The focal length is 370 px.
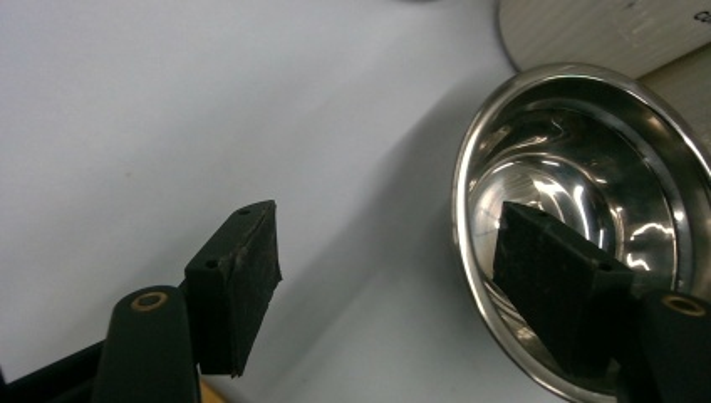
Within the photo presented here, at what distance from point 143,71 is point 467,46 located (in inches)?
6.32

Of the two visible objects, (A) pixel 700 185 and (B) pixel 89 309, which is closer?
(B) pixel 89 309

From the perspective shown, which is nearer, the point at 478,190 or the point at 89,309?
the point at 89,309

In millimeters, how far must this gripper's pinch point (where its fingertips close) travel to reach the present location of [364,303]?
60

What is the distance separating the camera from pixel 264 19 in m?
0.173

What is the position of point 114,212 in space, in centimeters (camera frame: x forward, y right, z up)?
(14.4, -9.6, -0.4)

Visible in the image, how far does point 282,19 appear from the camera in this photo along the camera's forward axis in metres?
0.175

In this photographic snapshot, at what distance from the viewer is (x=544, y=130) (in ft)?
0.568

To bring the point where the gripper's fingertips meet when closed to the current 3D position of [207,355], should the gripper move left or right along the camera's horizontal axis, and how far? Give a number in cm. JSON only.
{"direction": "left", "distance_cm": 3.9}

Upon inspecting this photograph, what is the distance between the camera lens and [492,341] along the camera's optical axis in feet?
0.560

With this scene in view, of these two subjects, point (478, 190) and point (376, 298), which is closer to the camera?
point (376, 298)

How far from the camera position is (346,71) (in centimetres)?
17.8

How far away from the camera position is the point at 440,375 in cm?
16.2

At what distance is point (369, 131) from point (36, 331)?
6.05 inches

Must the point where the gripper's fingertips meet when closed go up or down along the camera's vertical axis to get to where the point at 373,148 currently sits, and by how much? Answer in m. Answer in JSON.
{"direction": "up", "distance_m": 0.033}

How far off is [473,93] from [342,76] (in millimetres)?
71

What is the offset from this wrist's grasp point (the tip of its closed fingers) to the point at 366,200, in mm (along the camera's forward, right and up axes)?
(56, -5, 8)

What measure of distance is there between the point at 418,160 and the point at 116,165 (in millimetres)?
132

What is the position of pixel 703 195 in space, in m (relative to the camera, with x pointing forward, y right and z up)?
(0.157, 0.151, 0.003)

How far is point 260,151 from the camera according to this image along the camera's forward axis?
6.38 inches

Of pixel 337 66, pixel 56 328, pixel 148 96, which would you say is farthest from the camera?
pixel 337 66

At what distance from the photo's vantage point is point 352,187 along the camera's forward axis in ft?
0.554

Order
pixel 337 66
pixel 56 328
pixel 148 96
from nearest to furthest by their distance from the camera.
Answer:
pixel 56 328
pixel 148 96
pixel 337 66

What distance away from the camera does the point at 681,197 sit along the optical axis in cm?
16.2

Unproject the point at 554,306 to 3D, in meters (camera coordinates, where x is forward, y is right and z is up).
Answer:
(0.079, 0.043, -0.023)

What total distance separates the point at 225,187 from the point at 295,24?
8.7cm

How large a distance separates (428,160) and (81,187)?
0.150 metres
